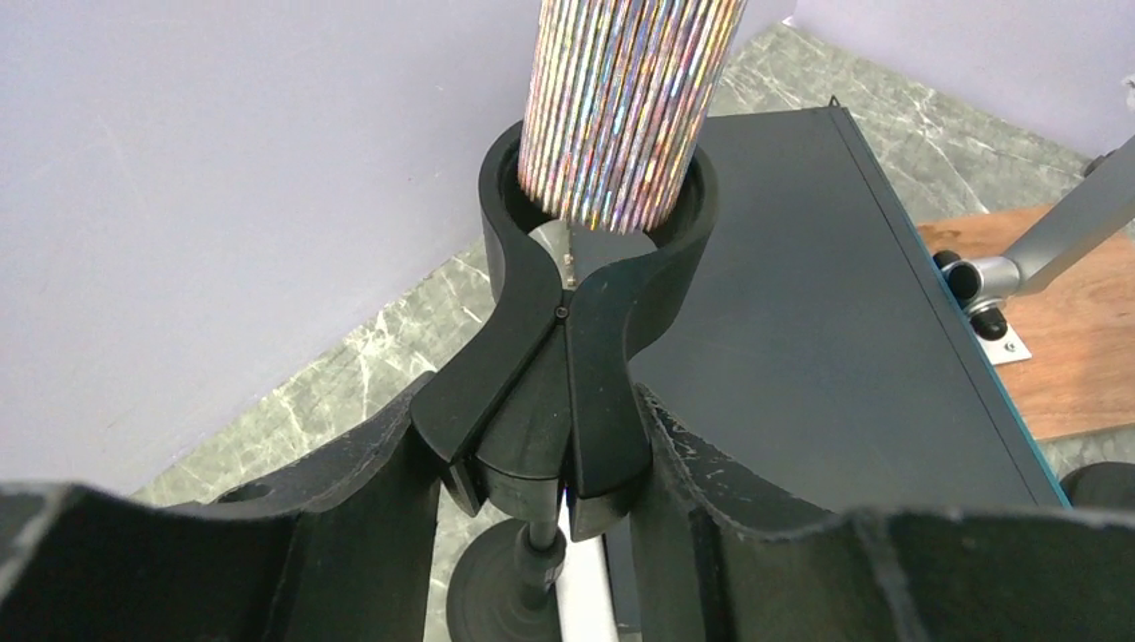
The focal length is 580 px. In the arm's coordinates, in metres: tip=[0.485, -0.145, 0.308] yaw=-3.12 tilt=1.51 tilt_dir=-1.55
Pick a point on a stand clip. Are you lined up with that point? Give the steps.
Stand clip: pixel (569, 333)
Where the gripper would land if lowered straight down: (542, 392)
Gap right in the image ~ 0.008 m
Gap up in the image ~ -0.004 m
Image right, in the arm's axes = (cos(yaw), sin(yaw)) = (cos(-3.12), sin(-3.12)) = (-1.000, -0.022)
Image up, in the arm's axes = (-sin(yaw), cos(yaw)) = (0.022, -1.000)
Move = gap right * image right + gap up * image up = 0.008 * (-1.000, -0.022) + (-0.004) * (0.022, -1.000) = (-0.008, 0.004) m
Target = tip + move = (0.485, -0.145) + (-0.008, 0.004) = (0.477, -0.141) m
Length of the move = sqrt((-0.008)**2 + 0.004**2) = 0.009 m
Lined up (within 0.02 m)? 0.009 < 0.02, so yes
